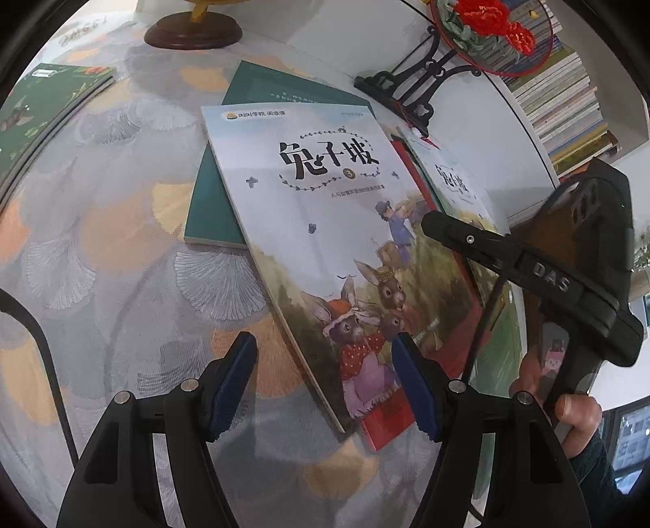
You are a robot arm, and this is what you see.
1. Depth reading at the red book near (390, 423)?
12.6 centimeters
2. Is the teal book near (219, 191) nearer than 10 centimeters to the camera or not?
nope
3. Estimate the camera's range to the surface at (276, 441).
11.1 centimeters
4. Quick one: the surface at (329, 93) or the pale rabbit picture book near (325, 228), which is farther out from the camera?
the surface at (329, 93)
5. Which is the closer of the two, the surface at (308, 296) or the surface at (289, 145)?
the surface at (308, 296)
